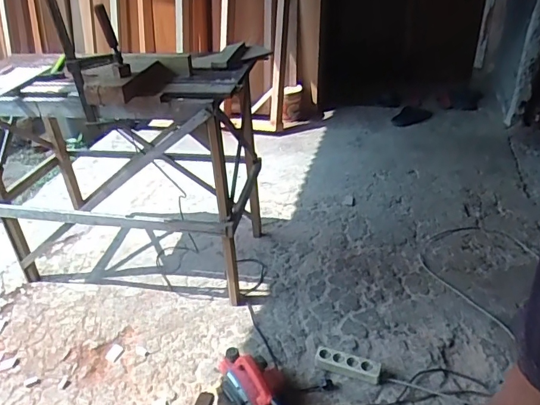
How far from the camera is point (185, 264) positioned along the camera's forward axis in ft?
6.440

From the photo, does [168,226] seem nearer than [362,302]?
Yes

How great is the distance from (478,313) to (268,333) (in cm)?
71.9

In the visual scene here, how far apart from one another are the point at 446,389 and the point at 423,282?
48.1 centimetres

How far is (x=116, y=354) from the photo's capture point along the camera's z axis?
5.205 ft

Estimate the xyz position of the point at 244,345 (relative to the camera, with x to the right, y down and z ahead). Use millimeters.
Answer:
(-84, 477, 1594)

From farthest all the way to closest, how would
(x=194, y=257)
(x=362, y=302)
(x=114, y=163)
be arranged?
(x=114, y=163) > (x=194, y=257) > (x=362, y=302)

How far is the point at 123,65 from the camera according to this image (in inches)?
52.66

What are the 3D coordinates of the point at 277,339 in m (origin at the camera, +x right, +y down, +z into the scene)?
(0.025, 0.462, 1.621)

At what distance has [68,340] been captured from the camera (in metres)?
1.644

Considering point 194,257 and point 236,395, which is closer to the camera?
point 236,395

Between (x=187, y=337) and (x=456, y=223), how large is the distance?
1.256 m

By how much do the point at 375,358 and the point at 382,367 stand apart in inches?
1.36

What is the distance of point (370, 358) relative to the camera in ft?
4.996

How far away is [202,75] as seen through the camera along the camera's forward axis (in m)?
1.484

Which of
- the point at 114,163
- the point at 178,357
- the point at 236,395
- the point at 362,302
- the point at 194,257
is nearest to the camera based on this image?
the point at 236,395

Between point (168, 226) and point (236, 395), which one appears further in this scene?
point (168, 226)

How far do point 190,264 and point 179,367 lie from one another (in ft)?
1.660

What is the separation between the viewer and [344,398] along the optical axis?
1.427 metres

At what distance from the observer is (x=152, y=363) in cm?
155.6

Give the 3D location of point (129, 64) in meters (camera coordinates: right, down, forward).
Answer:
(-0.407, -0.399, 1.371)

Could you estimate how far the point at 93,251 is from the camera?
203.1 centimetres

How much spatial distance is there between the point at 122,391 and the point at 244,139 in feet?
3.128
